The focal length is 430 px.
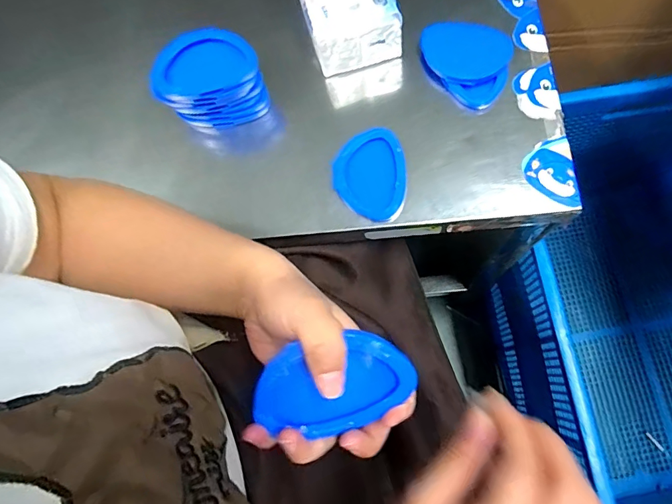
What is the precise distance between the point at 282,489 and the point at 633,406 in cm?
101.0

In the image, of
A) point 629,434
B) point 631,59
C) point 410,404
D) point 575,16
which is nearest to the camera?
point 410,404

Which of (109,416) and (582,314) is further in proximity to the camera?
(582,314)

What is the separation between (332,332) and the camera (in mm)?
234

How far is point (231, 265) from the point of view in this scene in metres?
0.307

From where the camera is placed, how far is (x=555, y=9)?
2.029 ft

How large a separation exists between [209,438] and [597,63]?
32.28 inches

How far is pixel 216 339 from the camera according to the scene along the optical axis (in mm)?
368

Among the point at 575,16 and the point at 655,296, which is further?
the point at 655,296

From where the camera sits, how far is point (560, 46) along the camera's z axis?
0.674 metres

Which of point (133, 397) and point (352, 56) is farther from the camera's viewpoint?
point (352, 56)

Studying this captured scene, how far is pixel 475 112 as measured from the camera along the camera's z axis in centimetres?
44.7

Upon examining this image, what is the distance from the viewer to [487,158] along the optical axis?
42.6 centimetres

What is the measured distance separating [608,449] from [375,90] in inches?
39.02

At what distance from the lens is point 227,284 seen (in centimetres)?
30.7

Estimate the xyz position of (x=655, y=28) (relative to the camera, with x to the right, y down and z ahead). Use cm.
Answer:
(52.0, -36.5, 63.0)

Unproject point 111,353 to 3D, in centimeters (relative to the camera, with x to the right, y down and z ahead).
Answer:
(-10.6, 4.9, 22.9)

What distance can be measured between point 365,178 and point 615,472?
3.190 feet

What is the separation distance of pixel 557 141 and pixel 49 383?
1.457 ft

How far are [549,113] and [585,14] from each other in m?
0.339

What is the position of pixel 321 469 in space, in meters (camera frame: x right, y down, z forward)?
(-0.008, 0.156, 0.316)

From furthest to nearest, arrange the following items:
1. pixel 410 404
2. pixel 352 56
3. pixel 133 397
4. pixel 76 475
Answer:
pixel 352 56 → pixel 410 404 → pixel 133 397 → pixel 76 475

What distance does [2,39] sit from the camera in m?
1.653
